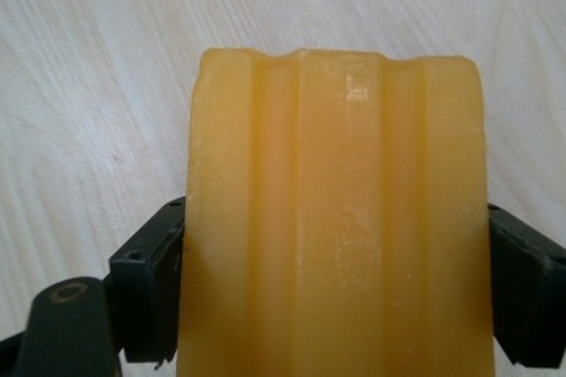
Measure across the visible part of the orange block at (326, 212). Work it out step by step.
Physical size ≈ 6.7 cm
Endpoints: (186, 212), (486, 212)
Size in the image = 486 - 186 = 300 px
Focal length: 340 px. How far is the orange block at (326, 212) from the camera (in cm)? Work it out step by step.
Distance from the camera = focal length × physical size / size in the image = 340 × 6.7 / 300 = 7.6 cm
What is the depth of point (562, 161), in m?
0.127
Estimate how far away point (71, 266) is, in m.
0.115
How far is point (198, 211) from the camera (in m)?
0.074
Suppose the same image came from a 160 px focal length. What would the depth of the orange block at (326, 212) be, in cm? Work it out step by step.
Distance from the camera = focal length × physical size / size in the image = 160 × 6.7 / 300 = 3.6 cm
